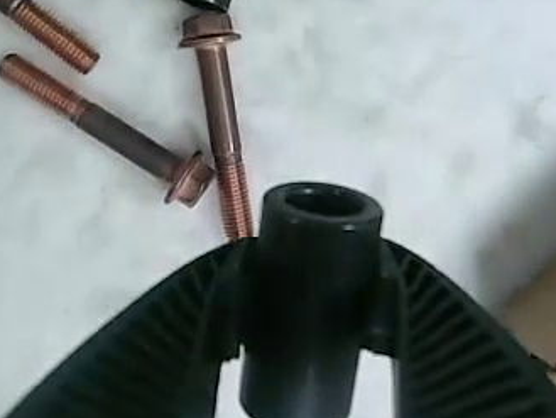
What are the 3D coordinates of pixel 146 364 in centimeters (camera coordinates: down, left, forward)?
(1.9, 1.6, 10.0)

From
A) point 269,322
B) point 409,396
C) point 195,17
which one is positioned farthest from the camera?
point 195,17

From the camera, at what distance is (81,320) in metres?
0.25

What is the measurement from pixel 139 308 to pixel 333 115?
15.0cm

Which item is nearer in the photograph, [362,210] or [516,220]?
[362,210]

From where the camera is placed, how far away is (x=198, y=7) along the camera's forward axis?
240 mm

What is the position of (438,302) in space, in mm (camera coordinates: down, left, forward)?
(13, -23, 110)

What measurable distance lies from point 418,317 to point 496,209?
16.1 centimetres

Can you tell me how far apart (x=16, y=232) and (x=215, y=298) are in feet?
0.49

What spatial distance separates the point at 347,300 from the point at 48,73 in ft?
0.51

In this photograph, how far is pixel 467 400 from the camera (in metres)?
0.09

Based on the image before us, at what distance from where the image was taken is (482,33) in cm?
24.9

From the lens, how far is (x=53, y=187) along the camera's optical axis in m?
0.25

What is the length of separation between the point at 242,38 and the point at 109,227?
0.243 feet

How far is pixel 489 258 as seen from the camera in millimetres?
261

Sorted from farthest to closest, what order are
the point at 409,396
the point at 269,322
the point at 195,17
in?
the point at 195,17 > the point at 269,322 > the point at 409,396

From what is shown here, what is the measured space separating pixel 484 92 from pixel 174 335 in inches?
7.00

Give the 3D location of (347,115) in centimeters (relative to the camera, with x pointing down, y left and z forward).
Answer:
(-3.1, -2.3, 25.0)

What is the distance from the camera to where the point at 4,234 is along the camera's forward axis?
9.72 inches

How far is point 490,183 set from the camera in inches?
10.12

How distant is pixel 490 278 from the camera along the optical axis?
0.859ft

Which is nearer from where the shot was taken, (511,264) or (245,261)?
(245,261)

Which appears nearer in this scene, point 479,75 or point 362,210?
point 362,210
